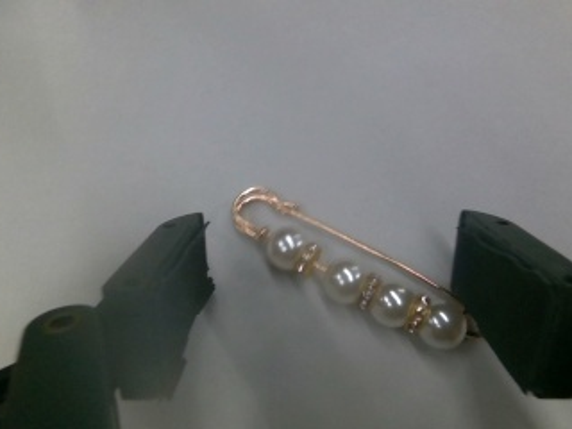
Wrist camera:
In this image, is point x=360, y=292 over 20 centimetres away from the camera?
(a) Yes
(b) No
b
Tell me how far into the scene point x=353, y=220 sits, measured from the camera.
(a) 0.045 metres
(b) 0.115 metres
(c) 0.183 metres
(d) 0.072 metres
b
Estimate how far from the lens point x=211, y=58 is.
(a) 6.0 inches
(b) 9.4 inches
a
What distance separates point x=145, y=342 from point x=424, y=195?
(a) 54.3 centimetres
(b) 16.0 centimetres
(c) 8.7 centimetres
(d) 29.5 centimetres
c
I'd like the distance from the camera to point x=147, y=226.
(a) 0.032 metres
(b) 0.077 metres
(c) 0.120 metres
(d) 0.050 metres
c
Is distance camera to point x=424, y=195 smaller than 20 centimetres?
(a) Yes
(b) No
a
